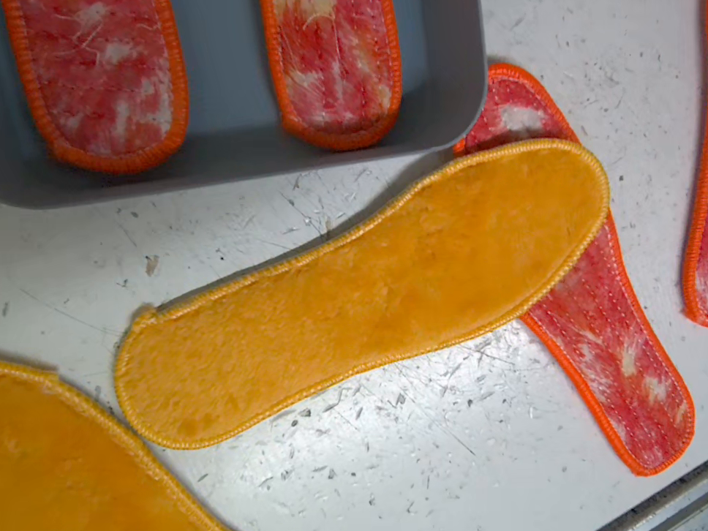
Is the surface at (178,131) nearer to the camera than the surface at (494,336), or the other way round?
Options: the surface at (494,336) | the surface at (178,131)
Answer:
the surface at (178,131)
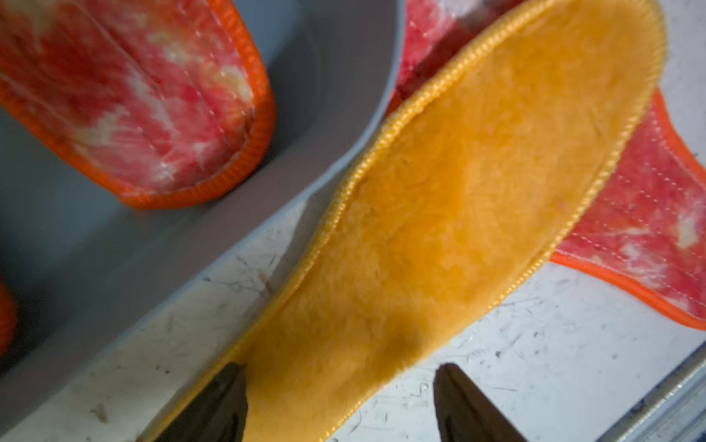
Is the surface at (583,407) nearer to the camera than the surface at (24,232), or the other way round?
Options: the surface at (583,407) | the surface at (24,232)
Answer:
the surface at (24,232)
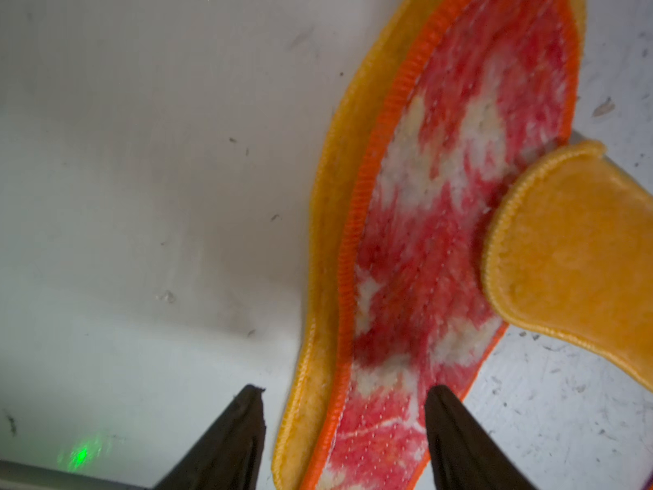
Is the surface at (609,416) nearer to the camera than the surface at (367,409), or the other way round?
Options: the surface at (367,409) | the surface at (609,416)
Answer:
the surface at (367,409)
